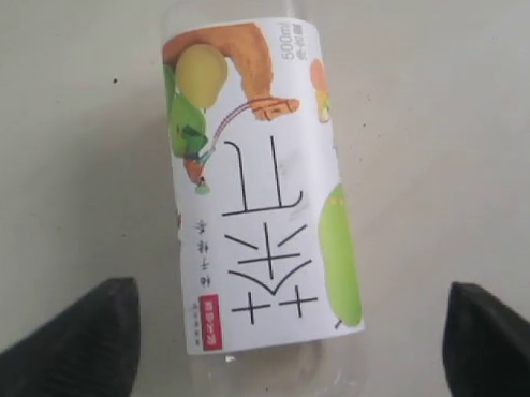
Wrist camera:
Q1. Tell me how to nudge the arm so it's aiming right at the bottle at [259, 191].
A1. 1.3 cm to the left, 0.7 cm up

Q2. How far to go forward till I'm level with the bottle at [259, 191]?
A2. 6.0 cm

